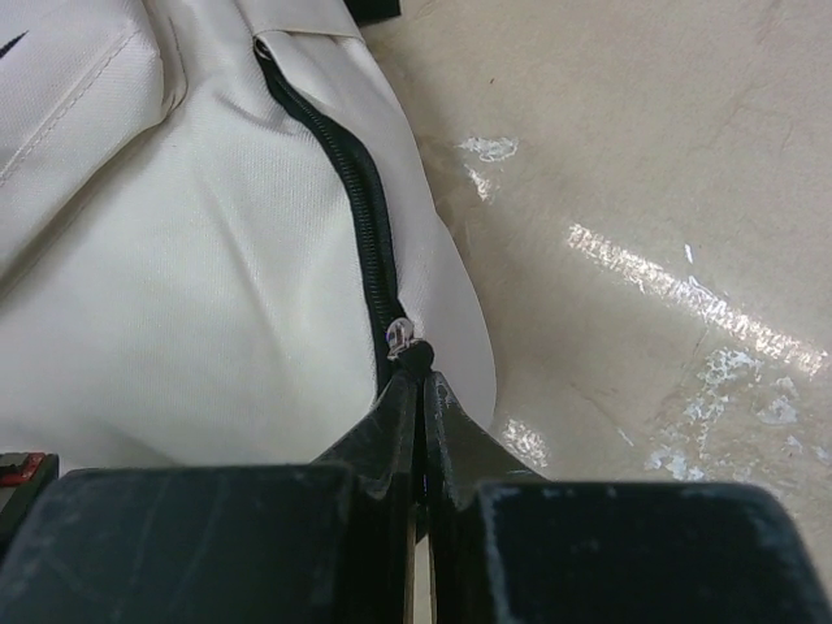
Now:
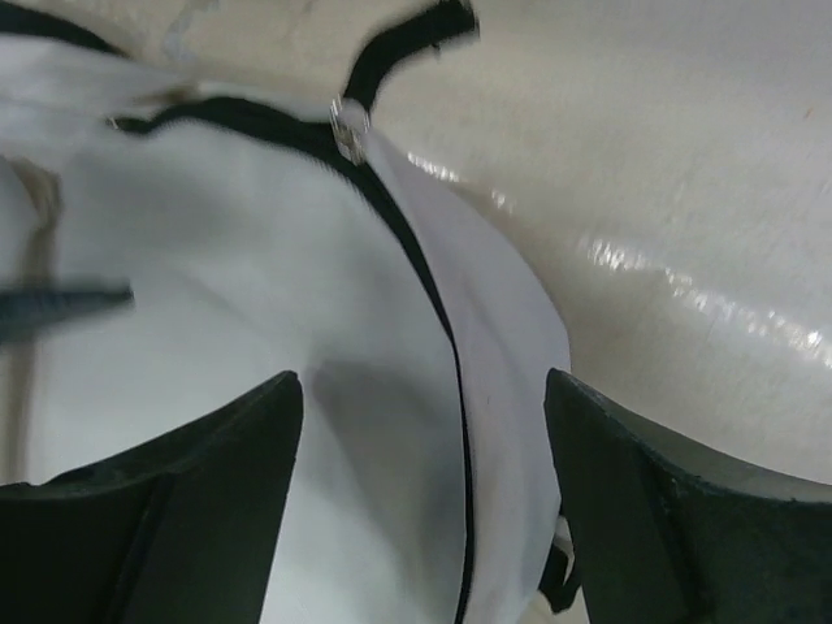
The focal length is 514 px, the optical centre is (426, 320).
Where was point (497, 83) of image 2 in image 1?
out of view
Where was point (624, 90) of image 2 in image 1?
out of view
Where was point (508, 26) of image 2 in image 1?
out of view
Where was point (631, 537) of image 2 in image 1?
on the gripper
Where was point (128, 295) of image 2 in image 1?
moved
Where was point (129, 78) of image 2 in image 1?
out of view
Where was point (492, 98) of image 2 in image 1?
out of view
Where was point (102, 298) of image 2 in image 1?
moved
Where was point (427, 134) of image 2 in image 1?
out of view
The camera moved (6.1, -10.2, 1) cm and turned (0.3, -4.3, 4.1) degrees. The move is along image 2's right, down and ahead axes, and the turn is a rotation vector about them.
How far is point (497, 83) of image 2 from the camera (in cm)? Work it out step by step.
Same point in image 1: out of view, so can't triangulate
Depth by eye ≈ 24.7 cm
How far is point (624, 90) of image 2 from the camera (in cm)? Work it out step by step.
Same point in image 1: out of view, so can't triangulate
Depth by eye ≈ 22.7 cm
